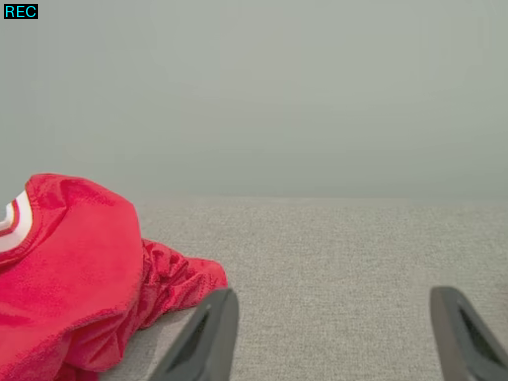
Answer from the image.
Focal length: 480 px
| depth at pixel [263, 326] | 29.7 cm |
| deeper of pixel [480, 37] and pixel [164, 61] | pixel [164, 61] |
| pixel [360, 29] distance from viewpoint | 67.3 cm |
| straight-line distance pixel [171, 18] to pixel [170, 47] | 3.7 cm |
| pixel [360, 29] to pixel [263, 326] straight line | 49.9 cm |
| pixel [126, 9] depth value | 72.2 cm |
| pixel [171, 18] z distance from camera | 71.6 cm |
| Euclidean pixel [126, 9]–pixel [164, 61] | 7.7 cm |
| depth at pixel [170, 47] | 73.2 cm |
